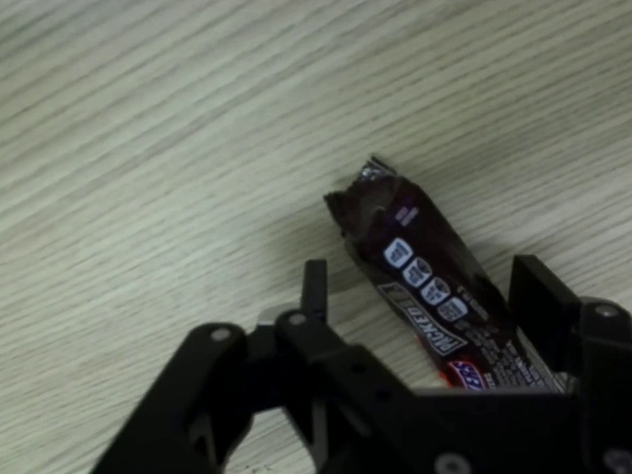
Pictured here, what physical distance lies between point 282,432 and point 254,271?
0.068m

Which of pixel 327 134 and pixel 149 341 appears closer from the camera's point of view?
pixel 327 134

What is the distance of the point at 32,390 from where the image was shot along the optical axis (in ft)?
0.638

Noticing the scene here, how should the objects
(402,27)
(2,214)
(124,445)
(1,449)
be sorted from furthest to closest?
(1,449) > (2,214) > (402,27) > (124,445)

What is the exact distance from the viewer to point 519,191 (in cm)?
16.8

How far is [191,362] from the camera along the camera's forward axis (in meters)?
0.106

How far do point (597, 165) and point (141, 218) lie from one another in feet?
0.536

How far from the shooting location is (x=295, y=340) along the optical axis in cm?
11.2

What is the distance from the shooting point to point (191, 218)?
0.176 m

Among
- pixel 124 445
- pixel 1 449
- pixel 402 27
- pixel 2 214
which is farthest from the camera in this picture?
pixel 1 449

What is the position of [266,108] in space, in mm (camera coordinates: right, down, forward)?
(-17, -44, 166)

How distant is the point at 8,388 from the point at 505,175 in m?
0.207

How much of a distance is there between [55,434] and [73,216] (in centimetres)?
9.1

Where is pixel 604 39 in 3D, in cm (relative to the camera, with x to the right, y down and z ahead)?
(9.6, -6.6, 15.6)

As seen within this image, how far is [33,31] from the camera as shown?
6.45 inches

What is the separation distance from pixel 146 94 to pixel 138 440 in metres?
0.121

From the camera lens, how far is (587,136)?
163mm

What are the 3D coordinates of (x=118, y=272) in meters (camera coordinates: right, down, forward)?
(-0.073, 0.013, 0.182)

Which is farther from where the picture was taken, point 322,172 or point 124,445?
point 322,172

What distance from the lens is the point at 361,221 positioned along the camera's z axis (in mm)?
150

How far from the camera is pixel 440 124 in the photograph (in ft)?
0.540

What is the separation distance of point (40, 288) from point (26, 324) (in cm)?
1.6

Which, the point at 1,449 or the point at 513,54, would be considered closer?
the point at 513,54
